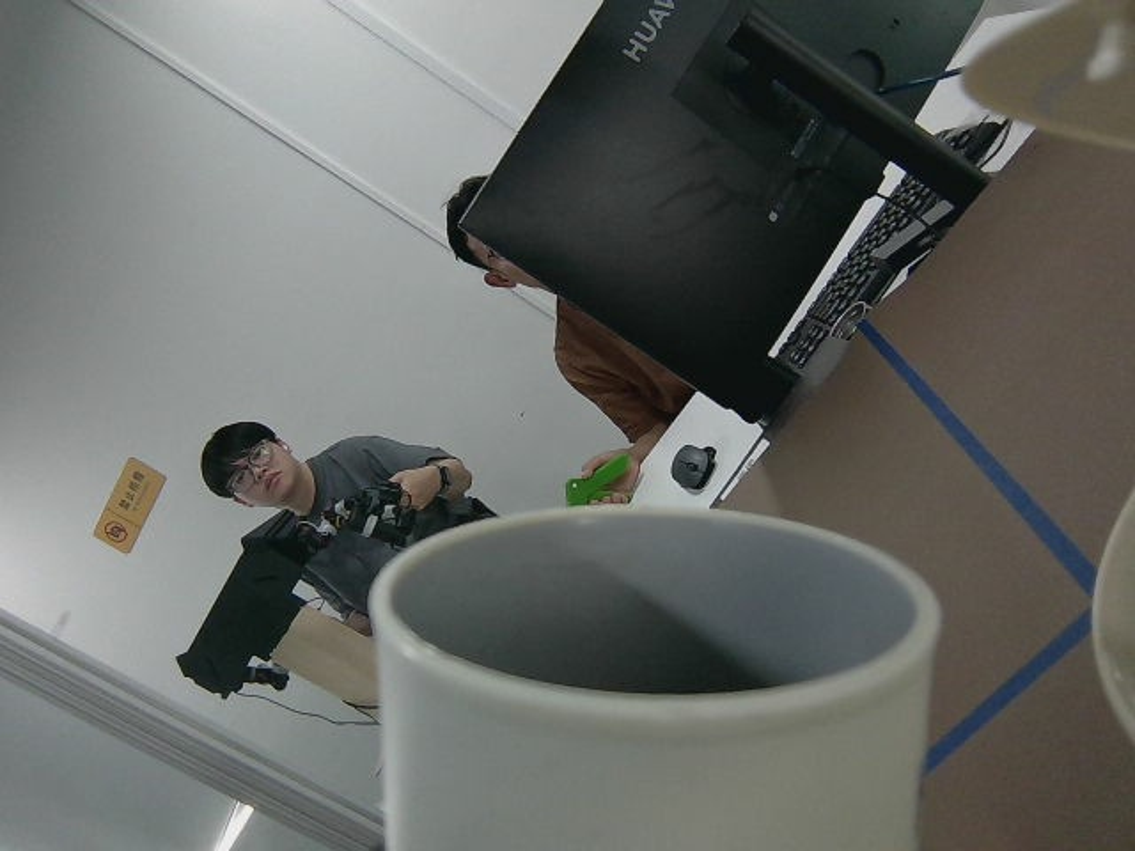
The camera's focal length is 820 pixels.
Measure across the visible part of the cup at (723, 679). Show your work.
Actual size ≈ 7.1 cm
Edge pixels: (380, 679), (930, 679)
Apparent size = 930 - 380 = 550 px
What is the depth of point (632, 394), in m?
1.74
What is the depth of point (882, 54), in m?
0.81
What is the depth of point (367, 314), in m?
2.74
